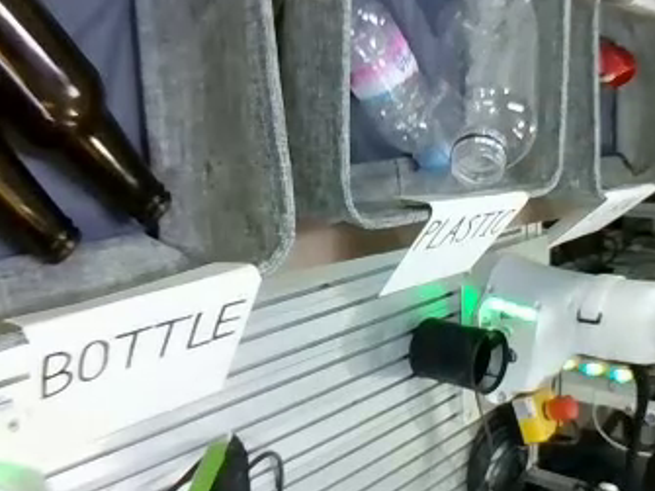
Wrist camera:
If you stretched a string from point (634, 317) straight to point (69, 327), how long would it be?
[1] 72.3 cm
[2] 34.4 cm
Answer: 1
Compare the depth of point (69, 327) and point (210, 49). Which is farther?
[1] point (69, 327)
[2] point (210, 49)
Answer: 2
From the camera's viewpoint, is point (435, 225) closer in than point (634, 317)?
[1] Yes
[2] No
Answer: 1
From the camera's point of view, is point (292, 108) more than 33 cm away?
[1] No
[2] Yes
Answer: 2
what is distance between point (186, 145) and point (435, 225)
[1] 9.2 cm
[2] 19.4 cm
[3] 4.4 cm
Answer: 2
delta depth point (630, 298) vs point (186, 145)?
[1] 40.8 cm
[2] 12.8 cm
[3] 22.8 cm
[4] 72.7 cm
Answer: 1
